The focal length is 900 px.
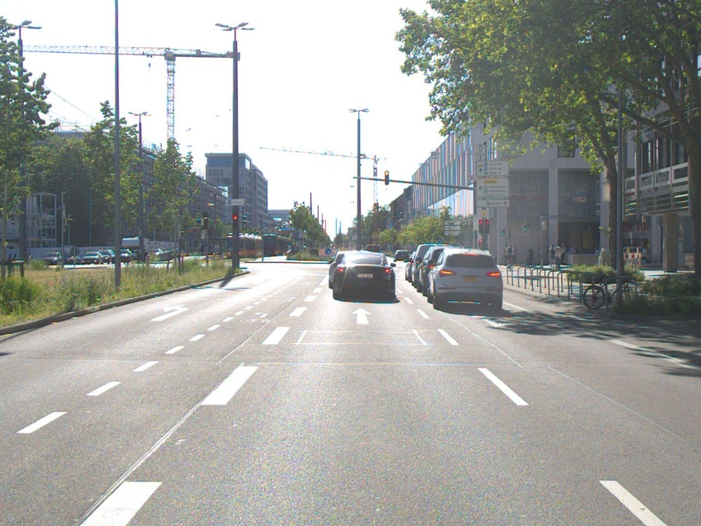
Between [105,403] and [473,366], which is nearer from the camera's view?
[105,403]

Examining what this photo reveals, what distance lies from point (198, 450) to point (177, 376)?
399 cm

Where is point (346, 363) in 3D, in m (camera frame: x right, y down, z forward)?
(-0.06, 1.32, 12.35)

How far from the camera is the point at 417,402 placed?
914 centimetres

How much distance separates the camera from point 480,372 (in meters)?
11.3

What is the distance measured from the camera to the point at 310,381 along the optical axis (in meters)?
10.8

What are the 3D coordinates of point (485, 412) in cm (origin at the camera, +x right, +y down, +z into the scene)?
(129, 136, 855)

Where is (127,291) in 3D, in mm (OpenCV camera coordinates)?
(-6267, 749, 25384)

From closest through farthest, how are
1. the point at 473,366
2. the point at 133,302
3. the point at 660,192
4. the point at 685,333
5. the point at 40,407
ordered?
the point at 40,407 < the point at 473,366 < the point at 685,333 < the point at 133,302 < the point at 660,192

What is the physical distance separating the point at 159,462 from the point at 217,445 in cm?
65

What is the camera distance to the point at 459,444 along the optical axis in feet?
22.9

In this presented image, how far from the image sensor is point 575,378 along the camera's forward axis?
36.6ft

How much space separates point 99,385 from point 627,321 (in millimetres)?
14637

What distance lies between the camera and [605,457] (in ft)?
21.9

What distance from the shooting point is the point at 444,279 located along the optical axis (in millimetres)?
24315

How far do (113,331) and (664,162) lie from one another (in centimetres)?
3936

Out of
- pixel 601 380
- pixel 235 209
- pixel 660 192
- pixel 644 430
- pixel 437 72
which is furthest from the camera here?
pixel 235 209

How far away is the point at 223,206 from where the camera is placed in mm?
55451

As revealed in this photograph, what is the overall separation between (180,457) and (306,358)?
21.1ft

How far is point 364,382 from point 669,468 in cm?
459

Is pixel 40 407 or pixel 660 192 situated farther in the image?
pixel 660 192

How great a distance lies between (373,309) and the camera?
23568 mm
